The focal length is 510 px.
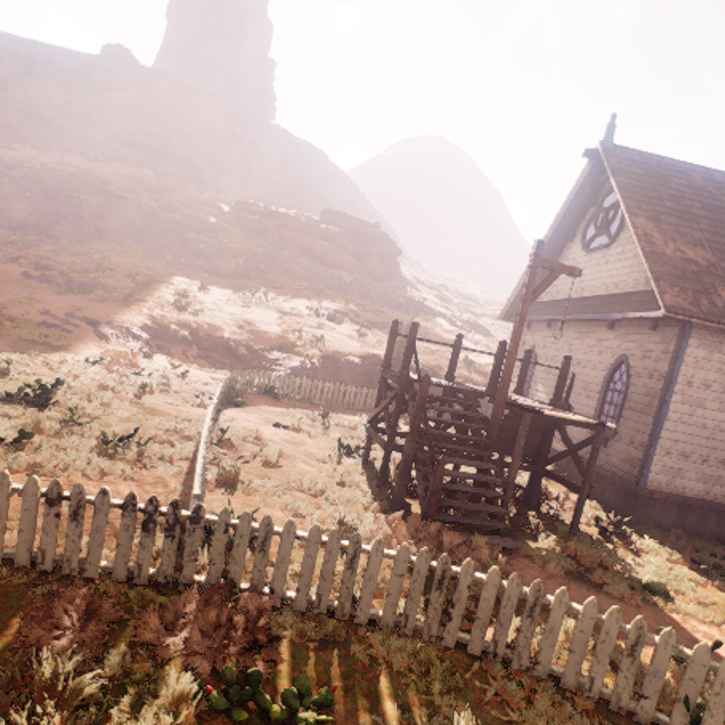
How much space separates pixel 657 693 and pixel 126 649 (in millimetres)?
5053

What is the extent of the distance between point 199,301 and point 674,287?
2406cm

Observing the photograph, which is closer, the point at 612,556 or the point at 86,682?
the point at 86,682

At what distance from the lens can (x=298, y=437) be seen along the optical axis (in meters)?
13.9

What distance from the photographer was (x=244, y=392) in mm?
17969

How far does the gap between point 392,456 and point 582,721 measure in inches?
356

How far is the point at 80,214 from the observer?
1603 inches

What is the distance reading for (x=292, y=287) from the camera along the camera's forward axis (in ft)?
127

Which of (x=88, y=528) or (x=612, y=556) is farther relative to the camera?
(x=612, y=556)

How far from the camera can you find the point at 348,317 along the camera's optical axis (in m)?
33.7

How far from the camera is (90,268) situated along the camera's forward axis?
101ft

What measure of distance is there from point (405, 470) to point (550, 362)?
10.5m

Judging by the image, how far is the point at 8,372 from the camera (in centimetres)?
1320

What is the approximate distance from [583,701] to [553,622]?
76 centimetres

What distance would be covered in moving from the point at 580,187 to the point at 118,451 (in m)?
15.9

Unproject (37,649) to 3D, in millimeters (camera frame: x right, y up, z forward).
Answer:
(-2852, -2520, 4243)

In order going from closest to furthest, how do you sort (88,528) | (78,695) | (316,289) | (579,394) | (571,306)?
(78,695) < (88,528) < (579,394) < (571,306) < (316,289)

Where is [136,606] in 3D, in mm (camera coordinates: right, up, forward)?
(-2331, -2516, 5029)

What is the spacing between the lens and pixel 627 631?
16.2 feet

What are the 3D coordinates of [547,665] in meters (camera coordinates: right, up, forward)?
(1.95, -3.21, 5.21)

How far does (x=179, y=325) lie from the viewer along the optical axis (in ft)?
83.7

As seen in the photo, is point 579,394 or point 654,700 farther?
point 579,394

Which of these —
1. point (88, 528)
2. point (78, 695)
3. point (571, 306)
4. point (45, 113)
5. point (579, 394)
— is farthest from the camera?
point (45, 113)
